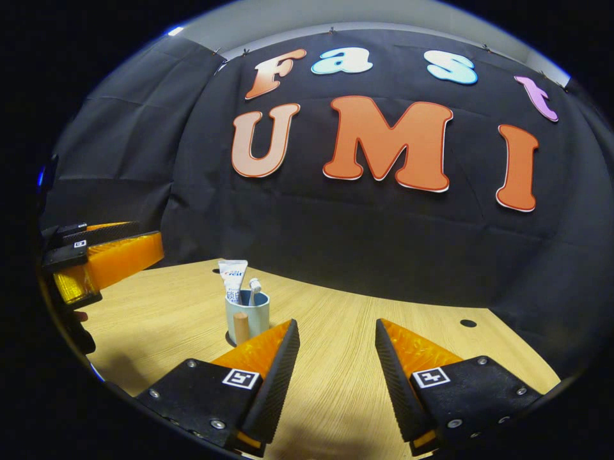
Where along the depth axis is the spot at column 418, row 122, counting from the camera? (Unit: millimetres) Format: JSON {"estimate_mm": 385}
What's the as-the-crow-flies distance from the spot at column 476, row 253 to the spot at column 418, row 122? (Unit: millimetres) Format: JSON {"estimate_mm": 417}
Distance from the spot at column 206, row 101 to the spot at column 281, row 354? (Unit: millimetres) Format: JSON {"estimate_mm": 971}
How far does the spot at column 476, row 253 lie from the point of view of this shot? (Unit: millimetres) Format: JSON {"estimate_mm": 402}
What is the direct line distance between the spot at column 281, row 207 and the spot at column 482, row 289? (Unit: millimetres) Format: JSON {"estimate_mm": 681}
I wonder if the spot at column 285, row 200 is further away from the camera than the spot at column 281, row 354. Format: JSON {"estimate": true}
